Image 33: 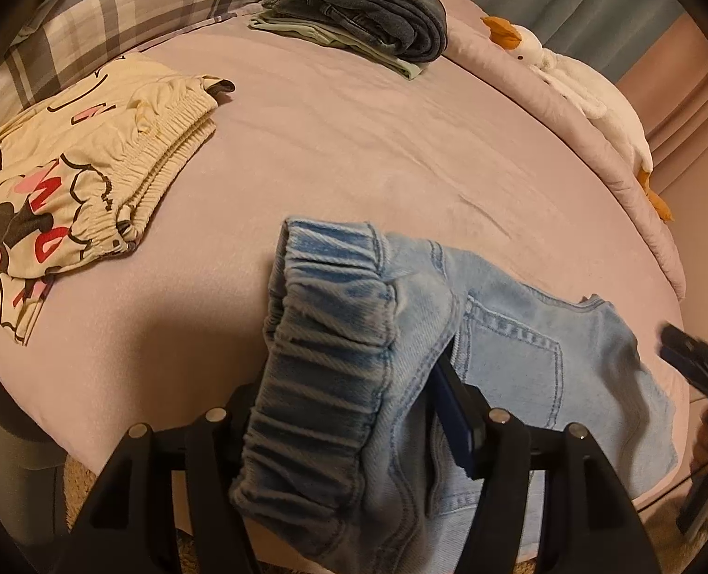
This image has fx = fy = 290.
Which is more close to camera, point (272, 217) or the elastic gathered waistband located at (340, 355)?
The elastic gathered waistband located at (340, 355).
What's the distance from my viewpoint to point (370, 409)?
3.0 in.
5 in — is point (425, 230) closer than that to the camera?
Nope.
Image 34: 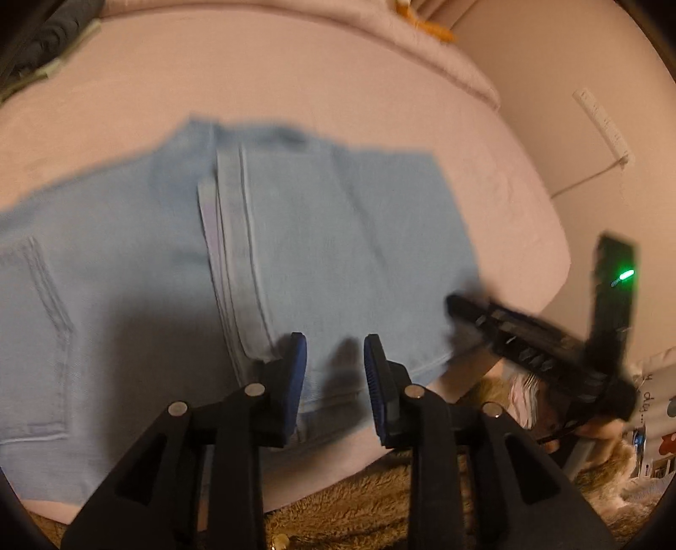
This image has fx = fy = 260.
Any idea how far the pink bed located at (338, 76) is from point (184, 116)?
7.9 in.
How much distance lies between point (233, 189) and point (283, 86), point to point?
5.9 in.
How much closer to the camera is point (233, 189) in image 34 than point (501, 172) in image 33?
4.7 in.
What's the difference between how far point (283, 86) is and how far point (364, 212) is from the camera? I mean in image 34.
1.0 in.
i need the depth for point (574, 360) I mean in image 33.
6.7 in.
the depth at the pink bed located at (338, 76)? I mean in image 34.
9.7 in.
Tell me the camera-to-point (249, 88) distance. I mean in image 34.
6.9 in.
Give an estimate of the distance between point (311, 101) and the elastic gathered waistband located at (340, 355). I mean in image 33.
8.2 in.
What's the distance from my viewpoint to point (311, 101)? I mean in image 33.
7.7 in.
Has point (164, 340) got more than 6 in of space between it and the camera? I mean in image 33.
Nope.
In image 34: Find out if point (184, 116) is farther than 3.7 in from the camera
Yep.
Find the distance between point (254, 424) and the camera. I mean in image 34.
2.5 in.
